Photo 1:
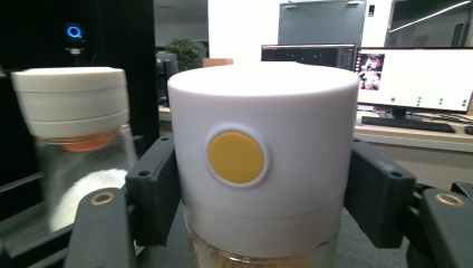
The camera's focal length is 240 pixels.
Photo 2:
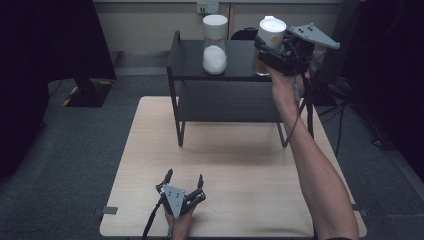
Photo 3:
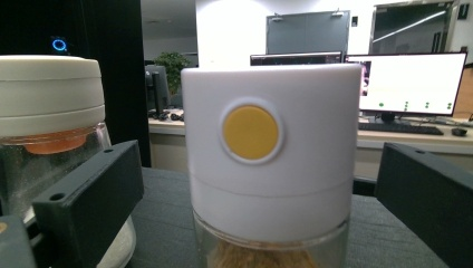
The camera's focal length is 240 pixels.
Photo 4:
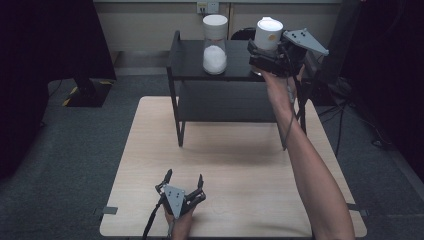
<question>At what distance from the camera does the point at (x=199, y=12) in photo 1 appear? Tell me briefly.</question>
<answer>Depth: 409 centimetres.</answer>
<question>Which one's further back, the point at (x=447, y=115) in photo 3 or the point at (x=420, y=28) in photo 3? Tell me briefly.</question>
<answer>The point at (x=420, y=28) in photo 3 is more distant.</answer>
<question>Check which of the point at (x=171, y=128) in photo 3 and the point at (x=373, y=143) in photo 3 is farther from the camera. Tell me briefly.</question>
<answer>The point at (x=171, y=128) in photo 3 is farther.</answer>
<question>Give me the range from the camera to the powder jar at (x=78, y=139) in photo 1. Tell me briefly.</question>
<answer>17 centimetres from the camera.</answer>
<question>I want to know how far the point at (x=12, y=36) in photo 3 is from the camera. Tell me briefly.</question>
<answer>The depth is 116 centimetres.</answer>
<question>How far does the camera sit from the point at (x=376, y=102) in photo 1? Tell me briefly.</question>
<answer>152 centimetres or so.</answer>
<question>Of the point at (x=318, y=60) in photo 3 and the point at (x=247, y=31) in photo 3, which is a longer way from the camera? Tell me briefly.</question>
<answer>The point at (x=247, y=31) in photo 3, by depth.</answer>
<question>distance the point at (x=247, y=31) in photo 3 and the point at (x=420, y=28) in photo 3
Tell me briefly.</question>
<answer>That's roughly 203 centimetres.</answer>
